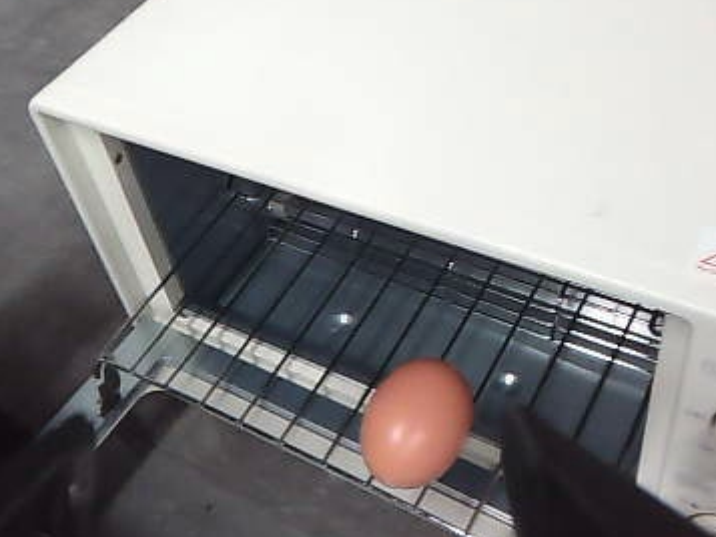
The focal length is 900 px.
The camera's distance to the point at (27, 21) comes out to 0.85 metres.
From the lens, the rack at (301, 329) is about 0.53 metres away.
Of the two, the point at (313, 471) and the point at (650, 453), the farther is the point at (313, 471).
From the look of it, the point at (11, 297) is 0.60 metres from the camera.
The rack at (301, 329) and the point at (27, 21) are 0.51 metres apart.
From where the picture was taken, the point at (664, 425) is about 0.34 metres away.
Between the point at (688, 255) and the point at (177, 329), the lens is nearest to the point at (688, 255).
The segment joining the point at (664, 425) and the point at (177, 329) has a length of 0.28 metres.
